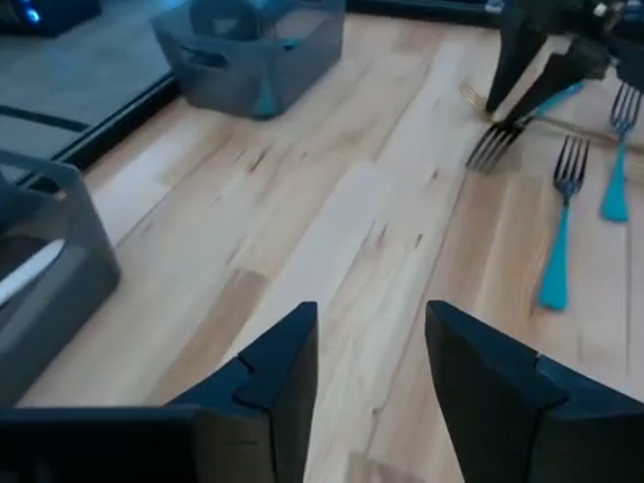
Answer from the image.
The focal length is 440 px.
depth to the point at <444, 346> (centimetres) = 9.1
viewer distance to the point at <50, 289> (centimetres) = 25.1
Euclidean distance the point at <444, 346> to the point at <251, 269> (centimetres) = 23.0
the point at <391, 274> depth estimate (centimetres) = 29.6
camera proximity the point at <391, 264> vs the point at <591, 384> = point at <591, 384>
